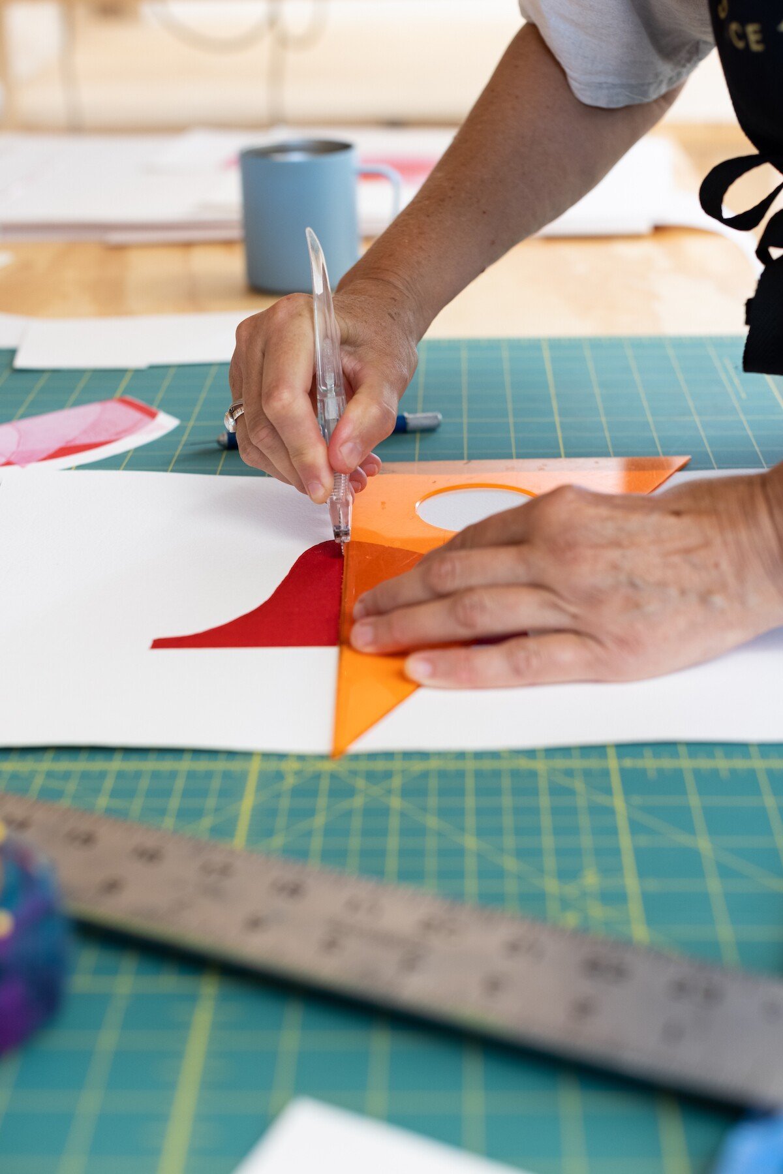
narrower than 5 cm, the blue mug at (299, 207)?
No.
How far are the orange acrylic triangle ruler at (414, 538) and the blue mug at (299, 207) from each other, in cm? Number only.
36.5
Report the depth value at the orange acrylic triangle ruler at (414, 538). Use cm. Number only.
87.4
